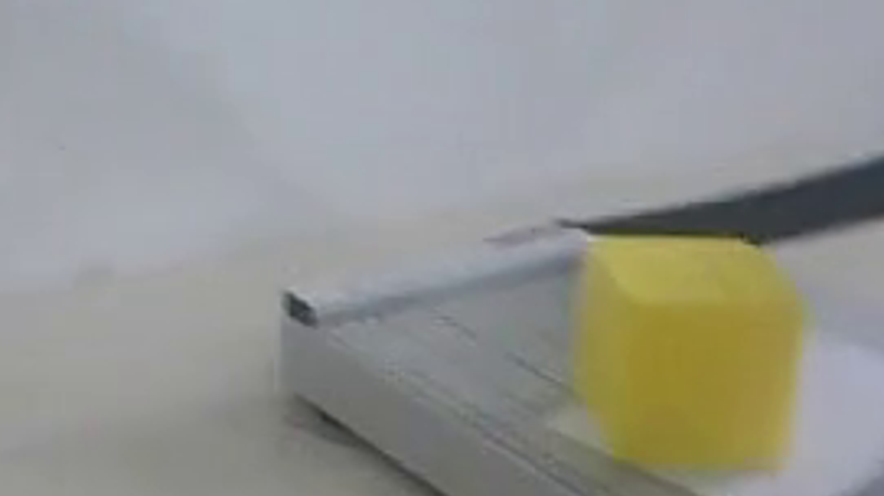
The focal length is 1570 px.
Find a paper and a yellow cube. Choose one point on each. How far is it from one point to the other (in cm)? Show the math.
Paper: pixel (869, 406), depth ≈ 59.2 cm
Yellow cube: pixel (686, 324), depth ≈ 51.6 cm
Gap in the image plane ≈ 8.8 cm
Depth gap = 59.2 - 51.6 = 7.6 cm
Straight-line distance = √(gap in the image plane² + depth gap²) = √(8.8² + 7.6²) = 11.6 cm
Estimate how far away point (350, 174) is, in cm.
81.4
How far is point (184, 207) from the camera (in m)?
0.764
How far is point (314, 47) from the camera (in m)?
0.770
